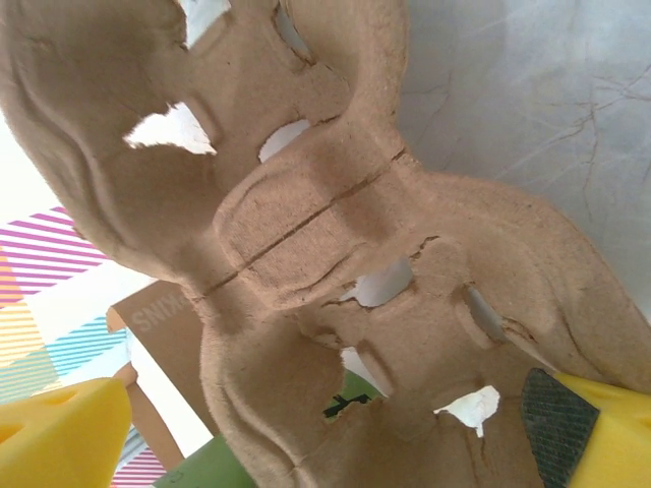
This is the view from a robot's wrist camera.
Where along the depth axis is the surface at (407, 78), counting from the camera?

4.4in

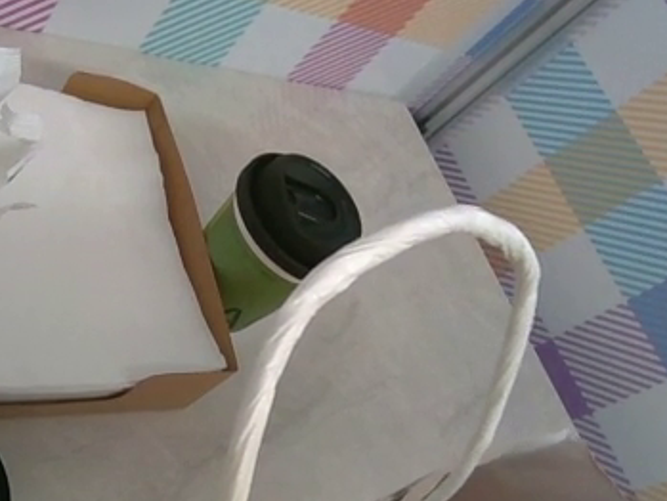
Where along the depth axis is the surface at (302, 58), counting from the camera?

28.8in

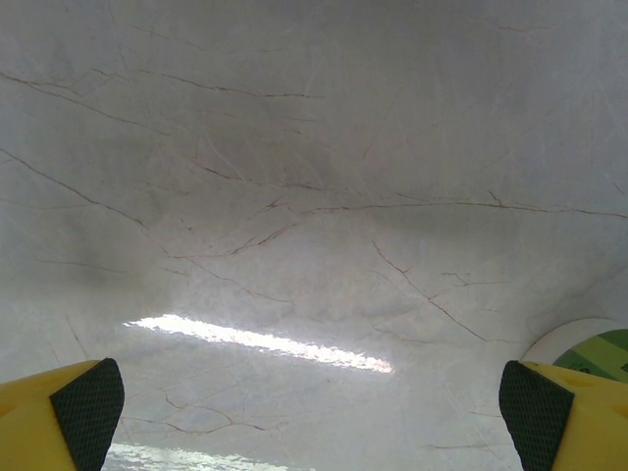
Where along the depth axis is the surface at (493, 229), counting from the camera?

5.1in

